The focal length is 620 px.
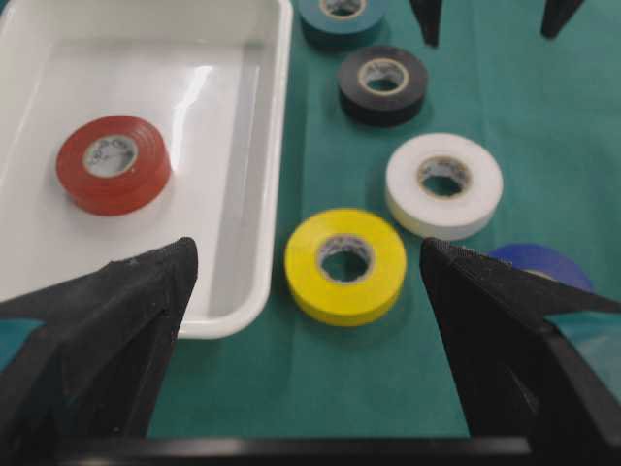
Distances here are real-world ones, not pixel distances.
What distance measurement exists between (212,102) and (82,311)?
390 millimetres

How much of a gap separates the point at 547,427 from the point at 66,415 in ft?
0.246

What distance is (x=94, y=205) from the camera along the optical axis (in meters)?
0.410

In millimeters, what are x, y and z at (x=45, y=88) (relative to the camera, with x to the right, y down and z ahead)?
(-204, -110, 489)

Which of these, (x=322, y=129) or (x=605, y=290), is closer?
(x=605, y=290)

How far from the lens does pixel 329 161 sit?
0.446 metres

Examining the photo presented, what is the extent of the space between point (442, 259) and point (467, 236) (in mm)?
272

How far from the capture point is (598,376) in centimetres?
8.9

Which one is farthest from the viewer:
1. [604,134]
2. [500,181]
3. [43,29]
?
[43,29]

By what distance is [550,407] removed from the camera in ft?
0.317

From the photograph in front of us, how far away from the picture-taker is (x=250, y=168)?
439 millimetres

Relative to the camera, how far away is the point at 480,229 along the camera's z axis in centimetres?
41.0

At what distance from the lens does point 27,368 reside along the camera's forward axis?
0.089 metres

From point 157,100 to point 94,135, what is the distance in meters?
0.067

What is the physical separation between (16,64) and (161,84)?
0.112 meters

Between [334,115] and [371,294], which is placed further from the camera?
[334,115]

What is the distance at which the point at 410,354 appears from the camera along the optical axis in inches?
14.48

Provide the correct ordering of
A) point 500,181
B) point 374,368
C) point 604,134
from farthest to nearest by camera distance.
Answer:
point 604,134 → point 500,181 → point 374,368

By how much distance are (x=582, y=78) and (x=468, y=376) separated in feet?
1.382

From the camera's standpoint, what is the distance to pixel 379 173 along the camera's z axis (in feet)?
1.439

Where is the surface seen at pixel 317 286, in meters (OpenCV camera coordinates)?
(0.010, 0.036, 0.373)

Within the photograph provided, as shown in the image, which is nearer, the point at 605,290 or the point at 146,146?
the point at 605,290

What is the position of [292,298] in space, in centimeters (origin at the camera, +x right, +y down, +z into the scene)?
(-0.6, 4.5, 38.9)
